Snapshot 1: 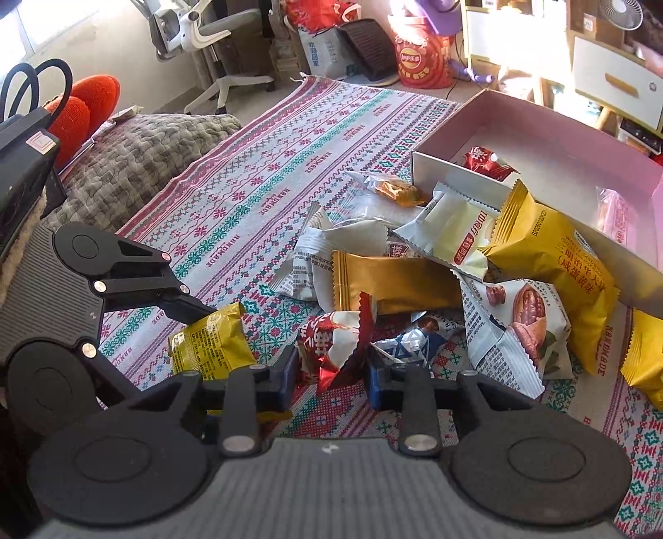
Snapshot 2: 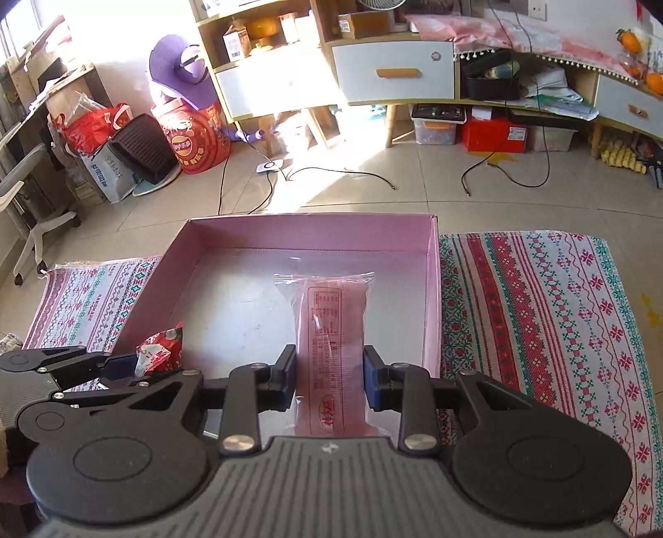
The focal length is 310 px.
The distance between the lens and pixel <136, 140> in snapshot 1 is 38.2 centimeters.
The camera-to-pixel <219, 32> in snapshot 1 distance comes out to 106.6 centimeters.
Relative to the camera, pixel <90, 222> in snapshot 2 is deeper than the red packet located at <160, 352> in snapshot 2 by 99.9 centimeters.
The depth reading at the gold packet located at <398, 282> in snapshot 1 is 17.5 centimeters.
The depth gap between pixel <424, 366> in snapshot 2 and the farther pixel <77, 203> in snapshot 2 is 110.3 centimeters.
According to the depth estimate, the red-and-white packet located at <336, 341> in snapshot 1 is 12.1 centimeters from the camera.
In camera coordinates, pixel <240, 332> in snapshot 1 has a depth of 18.1 centimeters.
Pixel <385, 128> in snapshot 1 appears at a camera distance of 34.2 centimeters.
